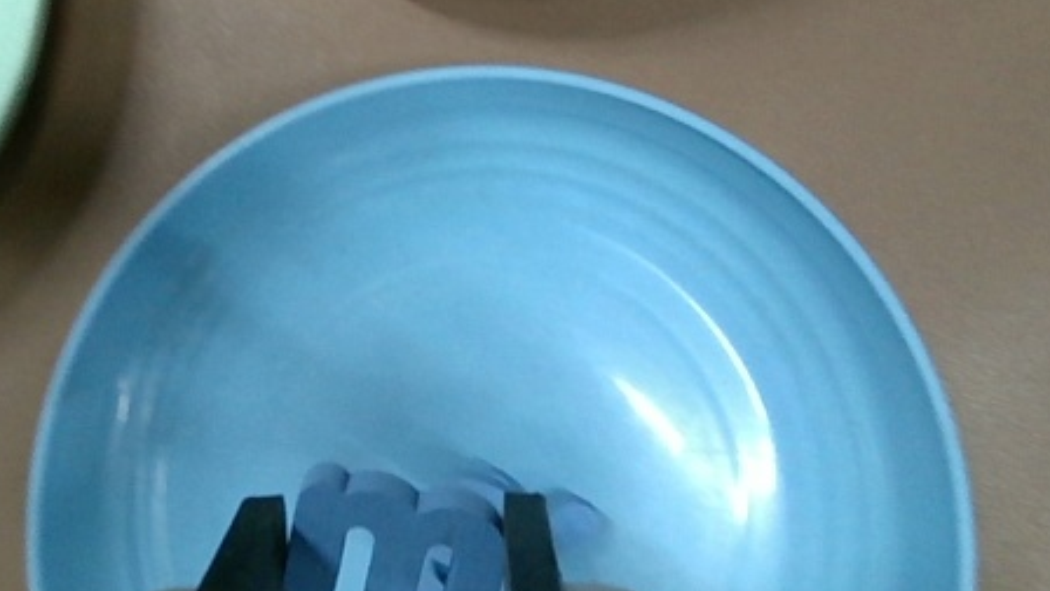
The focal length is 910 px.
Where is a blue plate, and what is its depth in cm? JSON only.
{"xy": [444, 275], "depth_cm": 21.7}
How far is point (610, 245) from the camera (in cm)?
21.3
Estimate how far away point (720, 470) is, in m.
0.21
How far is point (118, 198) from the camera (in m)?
0.23
